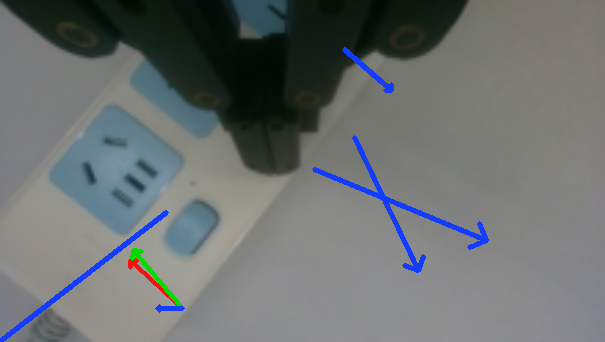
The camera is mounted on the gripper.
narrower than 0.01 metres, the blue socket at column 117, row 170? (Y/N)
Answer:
N.
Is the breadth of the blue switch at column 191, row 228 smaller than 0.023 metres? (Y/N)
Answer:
Y.
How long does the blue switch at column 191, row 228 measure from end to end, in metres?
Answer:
0.019
